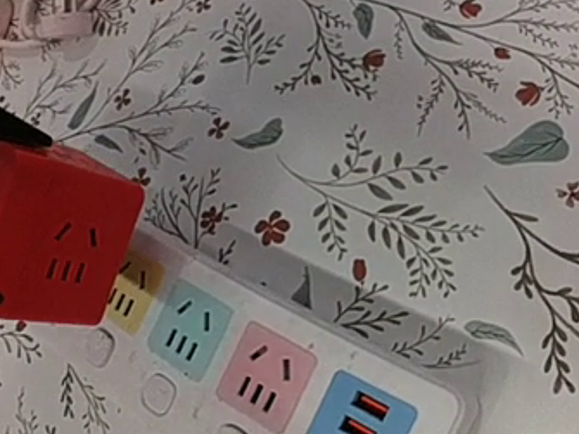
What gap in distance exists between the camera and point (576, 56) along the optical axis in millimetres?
228

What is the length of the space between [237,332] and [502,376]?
4.05 inches

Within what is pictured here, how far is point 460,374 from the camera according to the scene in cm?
21.3

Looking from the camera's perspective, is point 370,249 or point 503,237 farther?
point 370,249

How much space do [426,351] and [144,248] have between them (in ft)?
0.433

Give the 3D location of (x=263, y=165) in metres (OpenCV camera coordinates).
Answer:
(-0.013, -0.025, 0.284)

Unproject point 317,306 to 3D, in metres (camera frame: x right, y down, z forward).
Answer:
(0.012, 0.038, 0.249)

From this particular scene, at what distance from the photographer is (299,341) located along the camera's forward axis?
21.5cm

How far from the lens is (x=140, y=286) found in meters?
0.258

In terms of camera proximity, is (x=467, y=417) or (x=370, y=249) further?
(x=370, y=249)

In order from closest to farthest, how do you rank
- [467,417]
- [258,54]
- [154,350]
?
[467,417], [154,350], [258,54]

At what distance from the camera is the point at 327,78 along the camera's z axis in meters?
0.283

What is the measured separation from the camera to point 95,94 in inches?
14.34

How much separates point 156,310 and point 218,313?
0.033 m

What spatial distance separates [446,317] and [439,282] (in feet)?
0.047

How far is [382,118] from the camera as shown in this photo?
10.32 inches

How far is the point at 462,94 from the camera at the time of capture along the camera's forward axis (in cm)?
24.8

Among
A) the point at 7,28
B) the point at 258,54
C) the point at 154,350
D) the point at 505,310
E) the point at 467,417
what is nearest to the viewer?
the point at 467,417

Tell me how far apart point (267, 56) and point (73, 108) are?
14.8 centimetres

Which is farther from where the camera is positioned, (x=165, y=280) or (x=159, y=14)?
(x=159, y=14)

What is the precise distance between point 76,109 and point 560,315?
313mm

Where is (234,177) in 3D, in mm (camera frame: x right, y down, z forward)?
(-27, -19, 290)

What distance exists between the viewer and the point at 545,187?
21.9cm
